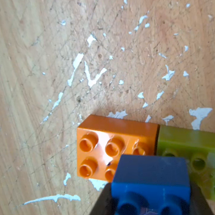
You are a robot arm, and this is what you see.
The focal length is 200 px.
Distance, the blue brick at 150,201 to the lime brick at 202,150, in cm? ~4.8 cm
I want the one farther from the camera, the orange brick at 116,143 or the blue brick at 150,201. the orange brick
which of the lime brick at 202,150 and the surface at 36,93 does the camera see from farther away the surface at 36,93
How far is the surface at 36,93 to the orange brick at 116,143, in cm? ~7.0 cm
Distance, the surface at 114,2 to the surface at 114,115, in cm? ~6.8 cm
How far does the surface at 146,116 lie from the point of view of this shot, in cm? ~13.3 cm
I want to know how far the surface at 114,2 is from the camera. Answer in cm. ~11.8 cm
